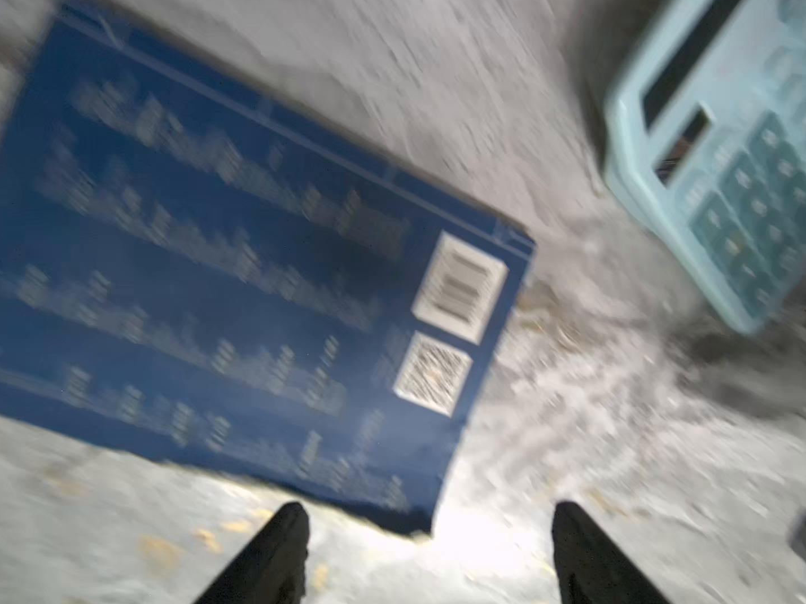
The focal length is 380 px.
In the left-right direction, how far is the mint calculator located at (743, 155) from the fingers?
A: left by 12.9 centimeters
B: right by 12.9 centimeters
B
From the wrist cam's point of view, where is the blue book located at (215, 272) relative to the gripper's aim, horizontally and vertically?
A: right by 8.3 centimeters / up by 3.8 centimeters
B: left by 8.3 centimeters / down by 3.8 centimeters
C: right by 8.3 centimeters / down by 3.8 centimeters
D: left by 8.3 centimeters / up by 3.8 centimeters
D
Along the approach direction, how far is the blue book located at (215, 272) past the fingertips?
A: 3.3 centimeters
B: 1.5 centimeters
C: 15.9 centimeters
D: 7.3 centimeters
D
